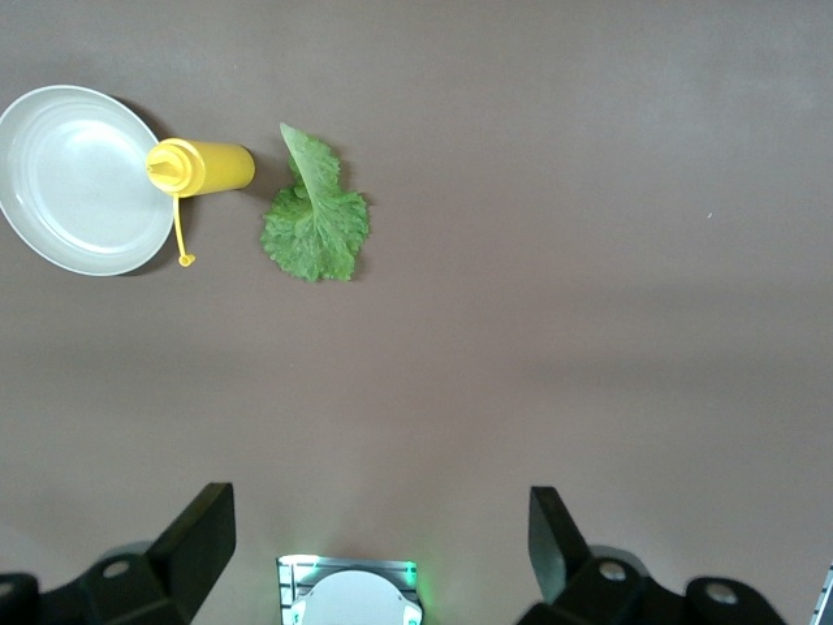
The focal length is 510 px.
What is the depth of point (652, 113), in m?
0.52
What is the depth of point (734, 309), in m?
0.58
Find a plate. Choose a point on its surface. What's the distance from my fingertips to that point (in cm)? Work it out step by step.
Where the fingertips would meet: pixel (386, 498), depth ≈ 16.4 cm
Plate: pixel (80, 198), depth ≈ 56.1 cm
Ahead = object depth − fingertip depth = 56.1 − 16.4 = 39.7 cm
Right of the fingertips ≈ -37.1 cm
Down from the fingertips ≈ -19.0 cm
Distance = √(ahead² + right² + down²) = √(39.7² + (-37.1)² + (-19.0)²) = 57.6 cm
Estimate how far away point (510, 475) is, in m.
0.66
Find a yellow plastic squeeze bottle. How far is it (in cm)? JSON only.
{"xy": [186, 168], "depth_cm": 40.7}
